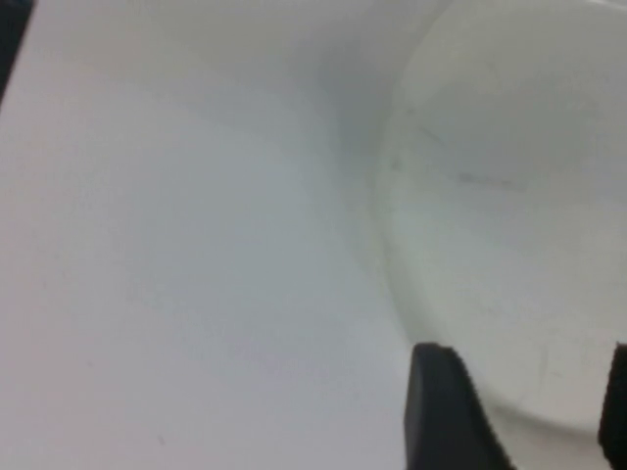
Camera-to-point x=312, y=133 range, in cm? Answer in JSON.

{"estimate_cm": 21.2}

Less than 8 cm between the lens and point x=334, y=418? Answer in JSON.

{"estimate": false}

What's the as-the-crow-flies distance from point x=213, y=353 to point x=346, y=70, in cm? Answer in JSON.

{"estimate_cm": 11.1}

